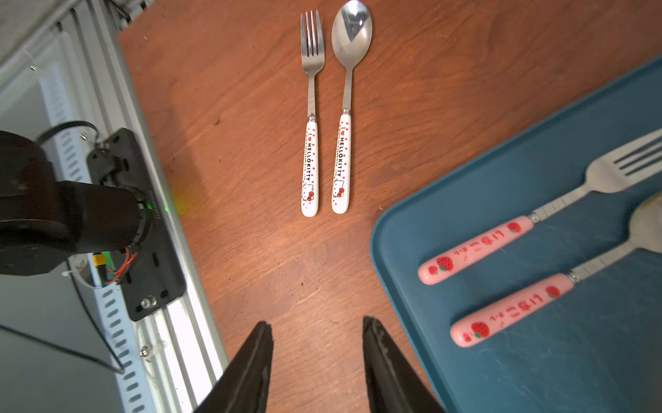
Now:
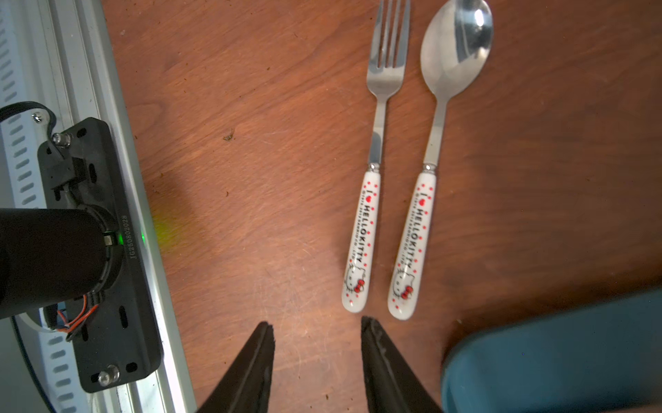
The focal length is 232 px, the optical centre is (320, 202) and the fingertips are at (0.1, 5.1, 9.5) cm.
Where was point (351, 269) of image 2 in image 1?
[304, 186]
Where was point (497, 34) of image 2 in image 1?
[378, 21]
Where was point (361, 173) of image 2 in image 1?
[305, 125]
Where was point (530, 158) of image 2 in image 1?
[409, 93]
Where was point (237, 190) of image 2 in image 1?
[226, 156]
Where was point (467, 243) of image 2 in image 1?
[378, 157]
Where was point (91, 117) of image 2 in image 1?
[122, 127]
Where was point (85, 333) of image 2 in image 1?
[129, 278]
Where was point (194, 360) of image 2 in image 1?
[208, 283]
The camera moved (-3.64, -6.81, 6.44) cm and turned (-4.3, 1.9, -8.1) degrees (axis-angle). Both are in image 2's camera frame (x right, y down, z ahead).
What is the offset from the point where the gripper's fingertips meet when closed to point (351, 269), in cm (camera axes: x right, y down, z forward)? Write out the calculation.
Match in image 1: (304, 186)
Lens distortion: small
With the camera's turn undone = (304, 186) rotated by (4.3, -1.9, 8.1) degrees = (300, 166)
Parallax in y = 166 - 269 = -103 px
Pixels from centre = 166 - 202 = -36 px
Depth = (focal length * move down - pixels from centre * move ahead) / parallax = (232 * (-6.81) - (-36) * 6.44) / (-103) = (-1579.92 - (-231.84)) / (-103) = -1348.08 / (-103) = 13.1 cm
Right of the camera ~ 1.7 cm
Down from the camera ~ 3.5 cm
Offset = (right, down, depth) - fingertips = (1.7, 3.5, 13.1) - (0.1, 5.1, 9.5) = (1.6, -1.6, 3.6) cm
Between the fingers? no
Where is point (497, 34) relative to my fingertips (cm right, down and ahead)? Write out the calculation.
Match in image 1: (378, 21)
Lens distortion: small
With the camera's turn undone = (378, 21) rotated by (4.3, -1.9, 8.1) degrees = (401, 4)
Parallax in x = 401 - 497 = -96 px
Pixels from centre = 401 - 320 = 81 px
Depth = (focal length * move right - pixels from centre * move ahead) / parallax = (232 * (-3.64) - 81 * 6.44) / (-96) = (-844.48 - 521.64) / (-96) = -1366.12 / (-96) = 14.2 cm
Right of the camera ~ 10.9 cm
Down from the camera ~ -9.6 cm
Offset = (right, down, depth) - fingertips = (10.9, -9.6, 14.2) - (0.1, 5.1, 9.5) = (10.8, -14.7, 4.7) cm
Between the fingers? no
